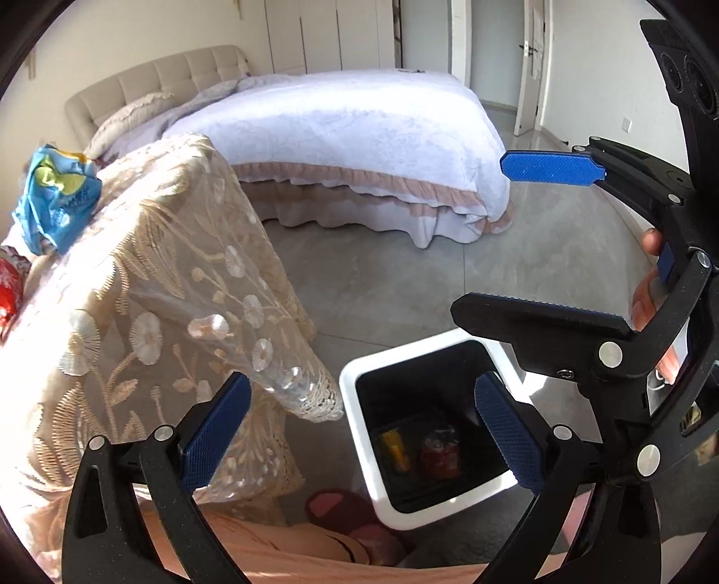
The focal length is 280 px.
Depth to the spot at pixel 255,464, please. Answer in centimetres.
Estimated at 21.7 centimetres.
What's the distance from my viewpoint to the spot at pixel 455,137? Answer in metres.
It's about 0.577 metres away.
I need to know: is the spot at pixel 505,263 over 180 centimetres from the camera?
No.
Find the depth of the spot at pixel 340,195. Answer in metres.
About 0.833 metres from the camera.
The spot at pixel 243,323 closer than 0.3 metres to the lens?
Yes.
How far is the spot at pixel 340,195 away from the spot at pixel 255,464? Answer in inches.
My estimate is 31.0 inches.
